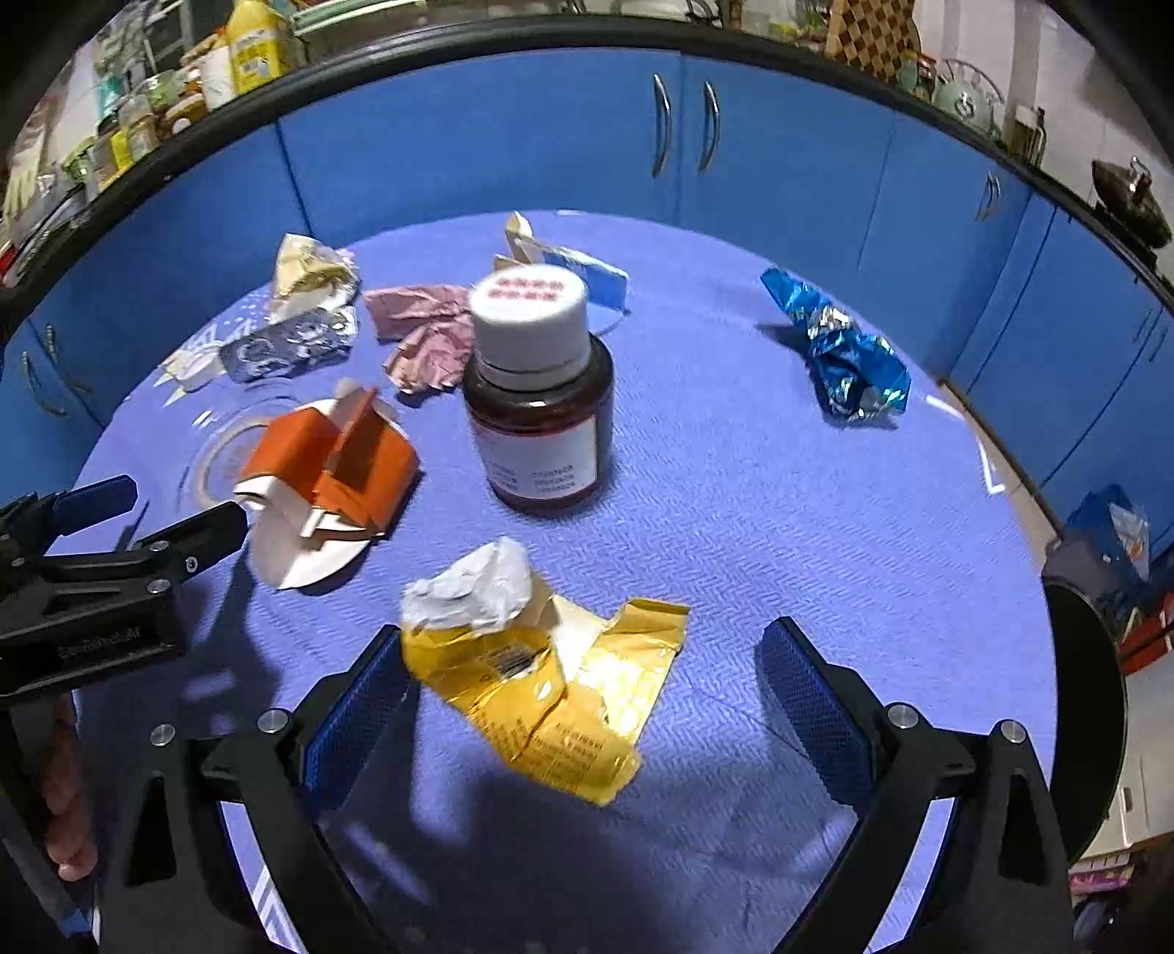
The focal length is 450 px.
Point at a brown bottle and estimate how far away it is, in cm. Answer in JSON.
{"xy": [540, 379], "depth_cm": 10.8}
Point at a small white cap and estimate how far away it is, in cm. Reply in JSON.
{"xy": [527, 310], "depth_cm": 9.7}
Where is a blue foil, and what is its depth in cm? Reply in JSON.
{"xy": [862, 376], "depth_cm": 15.7}
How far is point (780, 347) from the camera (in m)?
0.20
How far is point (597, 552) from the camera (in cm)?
13.8
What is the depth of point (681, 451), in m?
0.16
